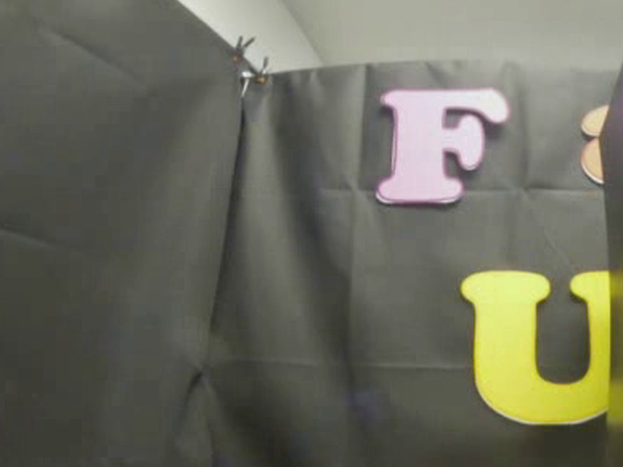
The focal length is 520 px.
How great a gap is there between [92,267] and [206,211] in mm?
365

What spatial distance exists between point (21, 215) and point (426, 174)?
795mm

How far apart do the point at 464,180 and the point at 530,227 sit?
0.183m

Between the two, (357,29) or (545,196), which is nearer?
(545,196)

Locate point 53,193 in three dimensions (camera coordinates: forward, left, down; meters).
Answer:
(0.782, 0.429, -0.092)

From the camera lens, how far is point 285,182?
1186mm

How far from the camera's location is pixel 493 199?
101.5 cm

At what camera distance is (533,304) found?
888mm

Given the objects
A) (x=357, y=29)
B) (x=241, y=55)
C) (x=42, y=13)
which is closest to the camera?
(x=42, y=13)

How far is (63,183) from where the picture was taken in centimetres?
80.3

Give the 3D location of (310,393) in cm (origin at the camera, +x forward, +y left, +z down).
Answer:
(95.2, 0.7, 35.2)

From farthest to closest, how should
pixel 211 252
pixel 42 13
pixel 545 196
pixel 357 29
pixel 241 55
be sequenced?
pixel 357 29 > pixel 241 55 > pixel 211 252 > pixel 545 196 > pixel 42 13

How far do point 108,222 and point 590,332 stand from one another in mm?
915

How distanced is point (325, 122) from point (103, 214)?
0.595 m

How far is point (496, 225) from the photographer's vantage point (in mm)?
987

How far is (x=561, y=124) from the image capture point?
105.6cm

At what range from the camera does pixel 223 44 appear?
1.347 m

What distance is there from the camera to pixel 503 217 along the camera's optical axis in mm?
991

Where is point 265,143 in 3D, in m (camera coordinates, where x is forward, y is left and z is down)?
(1.253, 0.116, -0.254)

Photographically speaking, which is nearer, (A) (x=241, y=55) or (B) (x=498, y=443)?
(B) (x=498, y=443)

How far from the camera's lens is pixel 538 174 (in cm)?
101.3

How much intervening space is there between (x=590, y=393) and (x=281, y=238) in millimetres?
728

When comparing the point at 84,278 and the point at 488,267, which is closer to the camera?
the point at 84,278
